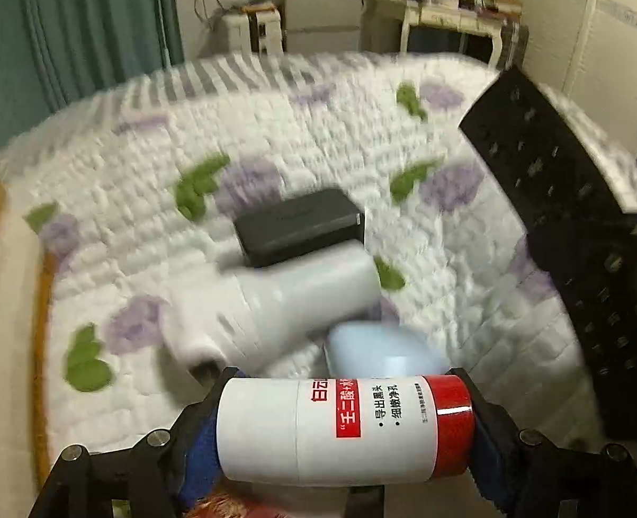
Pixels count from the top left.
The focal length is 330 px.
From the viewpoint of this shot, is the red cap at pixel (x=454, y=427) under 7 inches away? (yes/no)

Yes.

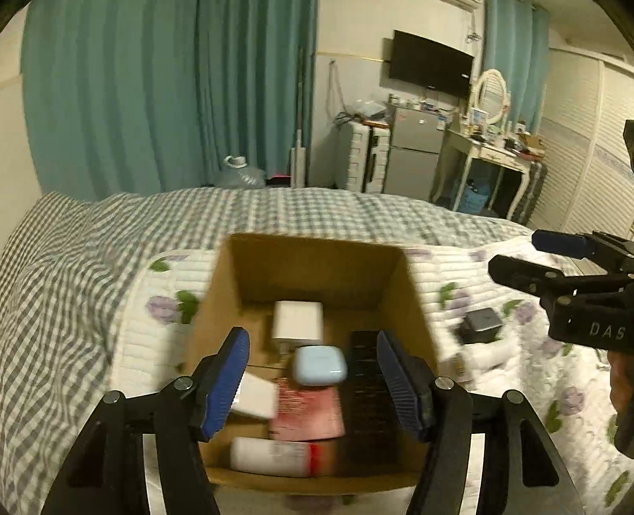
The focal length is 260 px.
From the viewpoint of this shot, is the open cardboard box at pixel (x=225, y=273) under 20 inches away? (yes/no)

Yes.

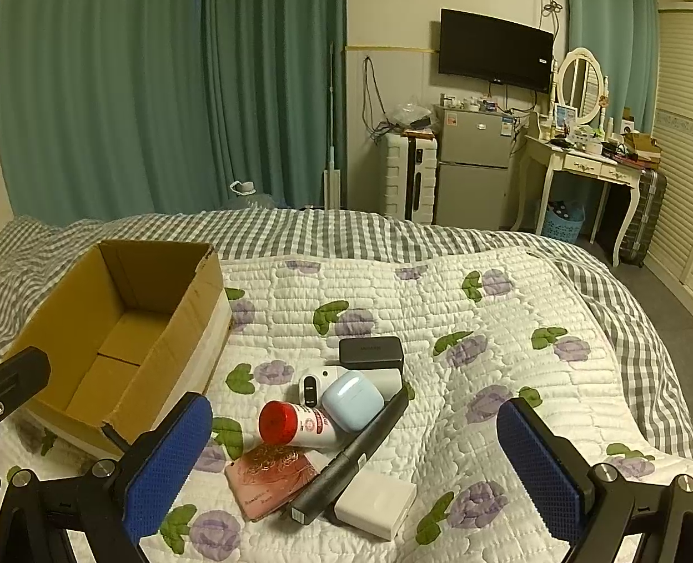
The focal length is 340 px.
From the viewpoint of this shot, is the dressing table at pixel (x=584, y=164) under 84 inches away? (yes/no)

Yes.

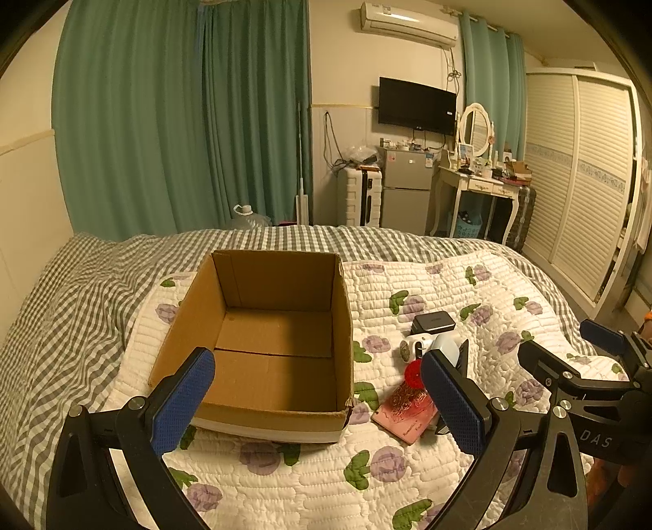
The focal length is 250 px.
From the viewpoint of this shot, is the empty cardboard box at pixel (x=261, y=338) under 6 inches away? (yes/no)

No.

